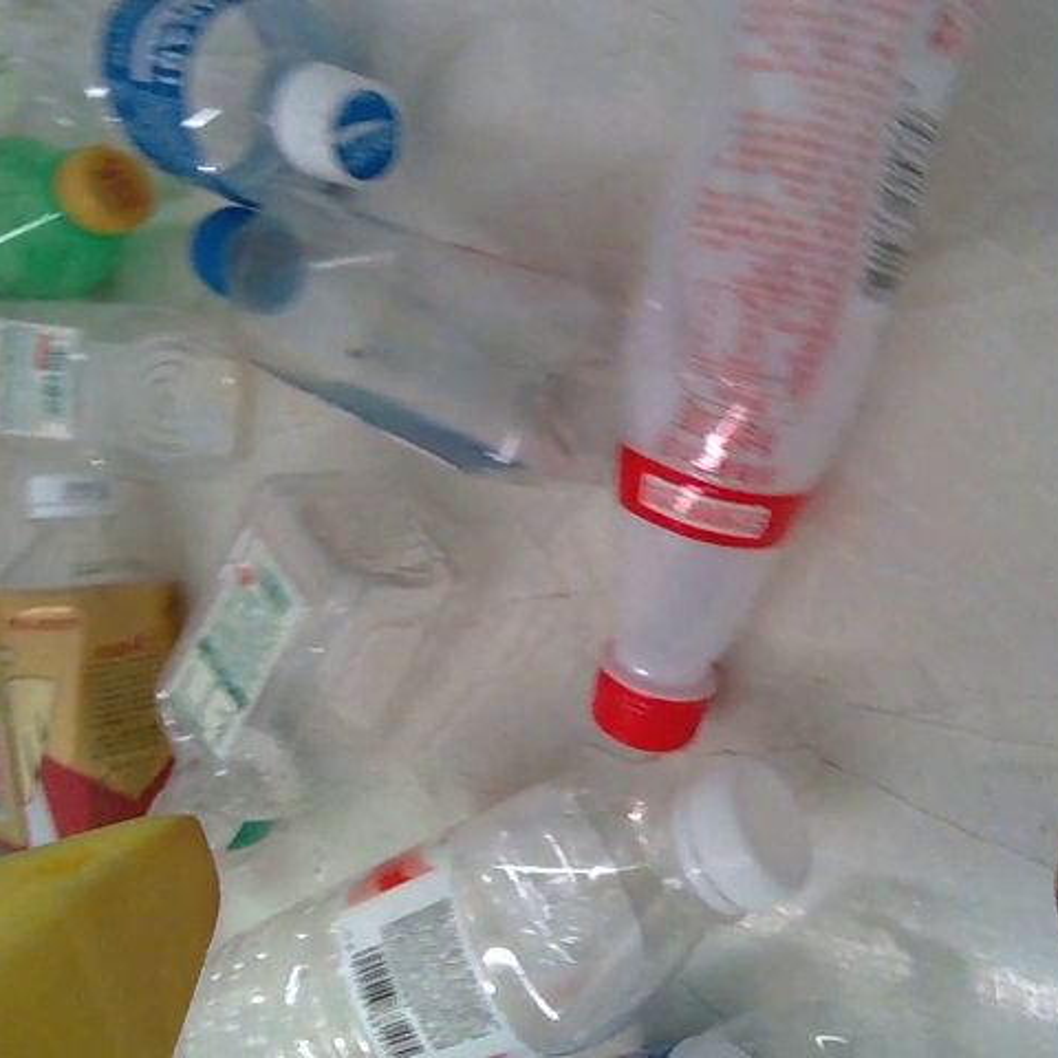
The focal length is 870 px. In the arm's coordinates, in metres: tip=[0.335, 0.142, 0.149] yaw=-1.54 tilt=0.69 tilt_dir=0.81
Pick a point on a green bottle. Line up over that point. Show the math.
Green bottle: at (29, 219)
Where the gripper would land: (909, 681)
Gap right in the picture ≈ -0.308 m
Gap up in the picture ≈ 0.161 m
Picture right, in the arm's axes = (cos(yaw), sin(yaw)) = (cos(-1.54), sin(-1.54)) = (0.031, -1.000)
Picture up, in the arm's axes = (-sin(yaw), cos(yaw)) = (1.000, 0.031)
Move = gap right × picture right + gap up × picture up = -0.308 × (0.031, -1.000) + 0.161 × (1.000, 0.031) = (0.151, 0.313) m
Goal = tip + move = (0.335, 0.142) + (0.151, 0.313) = (0.486, 0.455) m
Length of the move = √(0.151² + 0.313²) = 0.348 m
Already lined up (within 0.02 m)? 0.348 ≥ 0.02, so no
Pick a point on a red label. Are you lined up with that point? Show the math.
Red label: at (677, 501)
Where the gripper would land: (909, 681)
Gap right in the picture ≈ -0.039 m
Gap up in the picture ≈ 0.043 m
Picture right, in the arm's axes = (cos(yaw), sin(yaw)) = (cos(-1.54), sin(-1.54)) = (0.031, -1.000)
Picture up, in the arm's axes = (-sin(yaw), cos(yaw)) = (1.000, 0.031)
Move = gap right × picture right + gap up × picture up = -0.039 × (0.031, -1.000) + 0.043 × (1.000, 0.031) = (0.042, 0.040) m
Goal = tip + move = (0.335, 0.142) + (0.042, 0.040) = (0.377, 0.182) m
Length of the move = √(0.042² + 0.040²) = 0.058 m
Lined up (within 0.02 m)? 0.058 ≥ 0.02, so no
